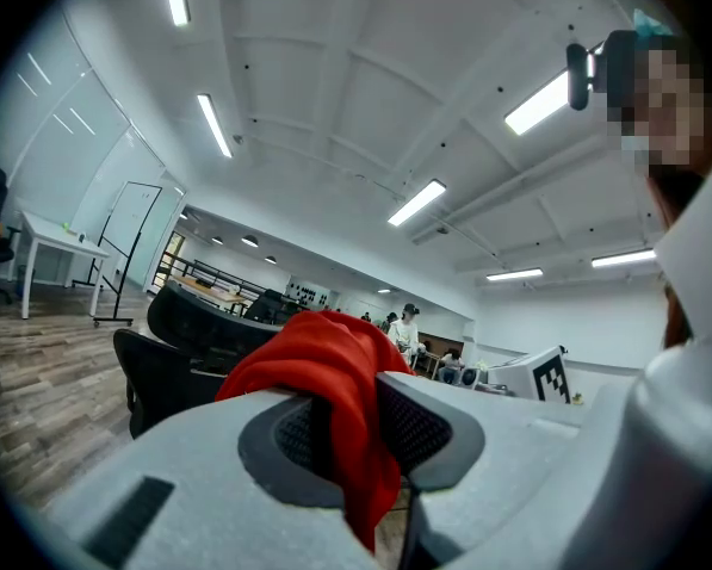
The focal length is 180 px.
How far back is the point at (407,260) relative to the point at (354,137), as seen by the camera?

2.03 m.

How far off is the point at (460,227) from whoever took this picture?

3.36 m.

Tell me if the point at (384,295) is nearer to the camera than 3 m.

Nope.

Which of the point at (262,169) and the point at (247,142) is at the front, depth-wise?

The point at (247,142).

